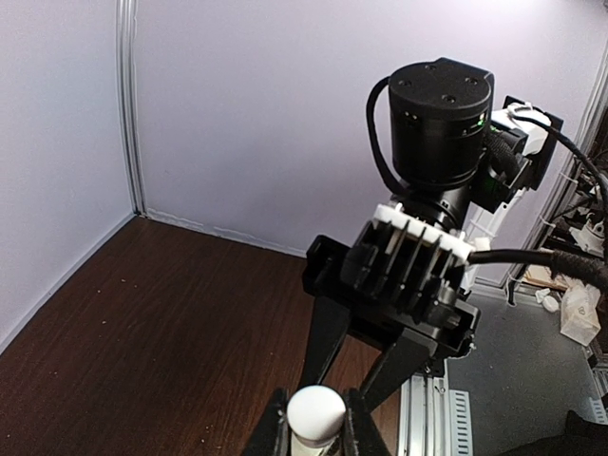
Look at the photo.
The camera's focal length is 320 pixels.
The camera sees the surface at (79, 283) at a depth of 55.1 cm.
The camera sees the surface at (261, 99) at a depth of 60.5 cm.
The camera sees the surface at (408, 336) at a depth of 14.3 cm.
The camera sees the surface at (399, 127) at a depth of 15.9 cm.
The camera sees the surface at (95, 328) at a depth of 47.8 cm.
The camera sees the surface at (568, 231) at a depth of 102.0 cm.
